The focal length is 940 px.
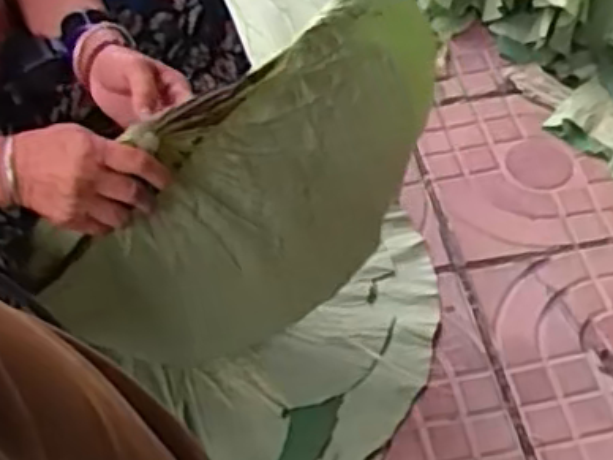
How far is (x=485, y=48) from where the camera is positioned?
1.510 meters

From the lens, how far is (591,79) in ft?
4.613

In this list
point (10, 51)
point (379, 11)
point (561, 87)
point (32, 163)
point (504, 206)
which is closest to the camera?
point (32, 163)

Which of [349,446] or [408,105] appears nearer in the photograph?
[408,105]

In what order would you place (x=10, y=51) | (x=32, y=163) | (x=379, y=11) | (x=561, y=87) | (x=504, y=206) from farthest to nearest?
1. (x=561, y=87)
2. (x=504, y=206)
3. (x=10, y=51)
4. (x=379, y=11)
5. (x=32, y=163)

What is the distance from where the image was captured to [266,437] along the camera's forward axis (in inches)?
40.11

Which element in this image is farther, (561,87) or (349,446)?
(561,87)

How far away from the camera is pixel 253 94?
2.764ft

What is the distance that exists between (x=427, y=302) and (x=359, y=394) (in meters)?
0.162

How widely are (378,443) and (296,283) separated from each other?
19.6 cm

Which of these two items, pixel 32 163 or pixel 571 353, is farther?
pixel 571 353

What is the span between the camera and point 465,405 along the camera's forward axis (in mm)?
1052

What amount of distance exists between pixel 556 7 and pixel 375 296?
52.2 cm

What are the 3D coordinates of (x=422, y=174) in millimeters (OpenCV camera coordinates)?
(161, -76, 1298)

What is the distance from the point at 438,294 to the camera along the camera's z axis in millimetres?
1164

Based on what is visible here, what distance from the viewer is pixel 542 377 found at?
1.067 metres

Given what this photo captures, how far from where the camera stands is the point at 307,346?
3.564 feet

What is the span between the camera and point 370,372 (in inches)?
42.18

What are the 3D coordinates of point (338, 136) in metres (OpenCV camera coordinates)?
(0.032, -0.090, 0.914)

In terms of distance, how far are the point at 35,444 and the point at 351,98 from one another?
0.709 meters

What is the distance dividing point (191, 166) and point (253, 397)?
0.318 m

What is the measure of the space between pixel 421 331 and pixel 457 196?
240 millimetres

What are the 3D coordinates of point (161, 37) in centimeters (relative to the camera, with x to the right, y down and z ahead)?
(-16.4, -21.8, 107.6)
